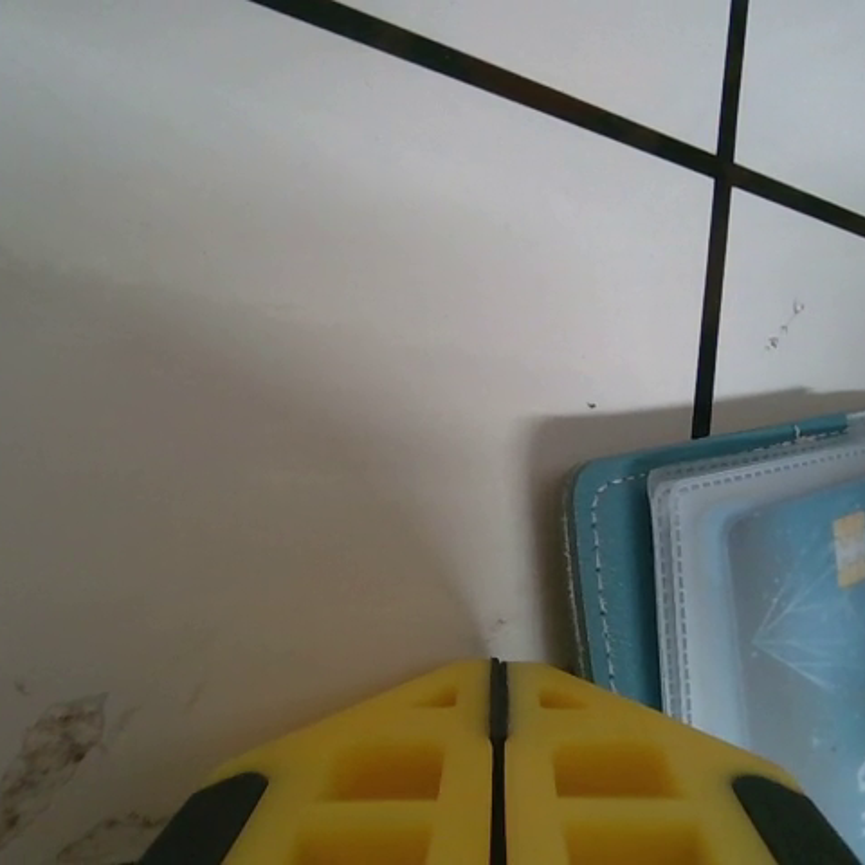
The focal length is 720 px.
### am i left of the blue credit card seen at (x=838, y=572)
yes

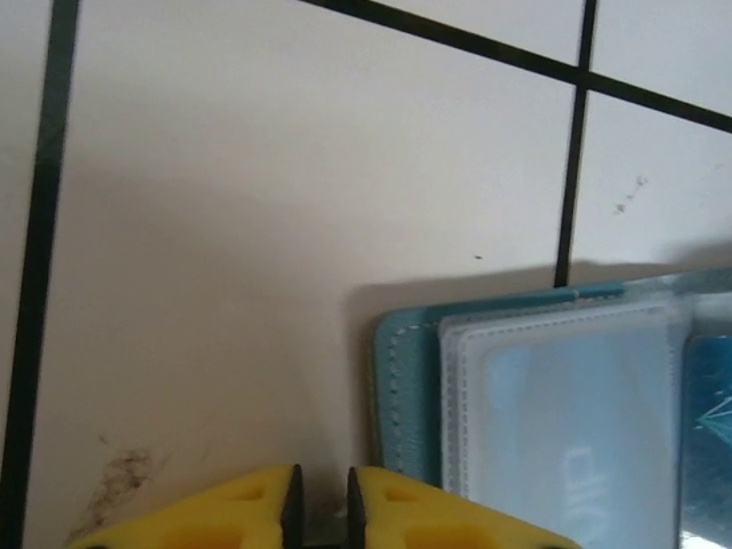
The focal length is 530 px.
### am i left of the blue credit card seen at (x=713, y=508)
yes

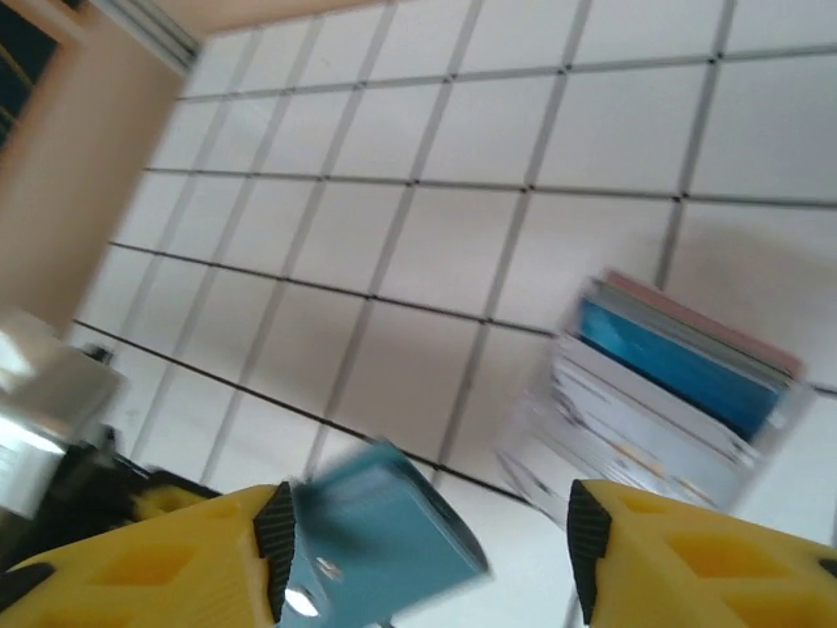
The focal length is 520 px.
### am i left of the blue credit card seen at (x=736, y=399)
yes

